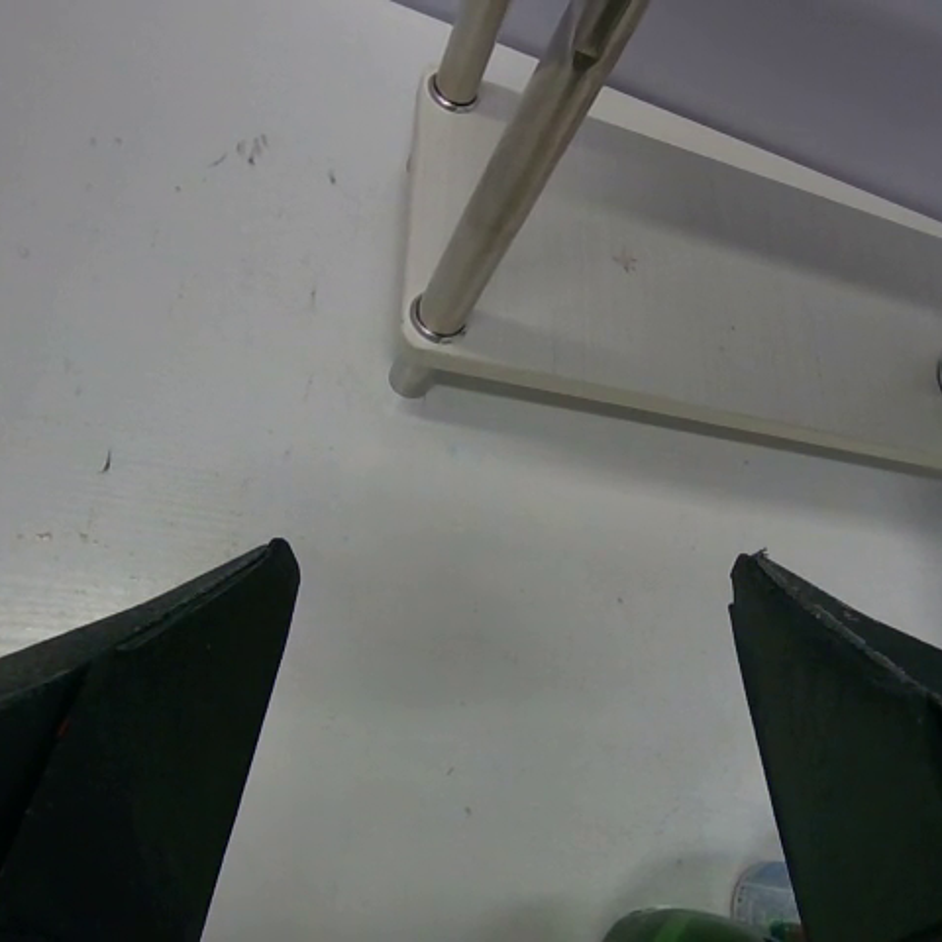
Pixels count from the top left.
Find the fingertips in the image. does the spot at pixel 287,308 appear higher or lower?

higher

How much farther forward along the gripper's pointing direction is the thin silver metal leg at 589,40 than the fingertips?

17.4 cm

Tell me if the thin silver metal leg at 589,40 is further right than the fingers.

yes

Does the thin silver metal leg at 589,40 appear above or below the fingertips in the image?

above

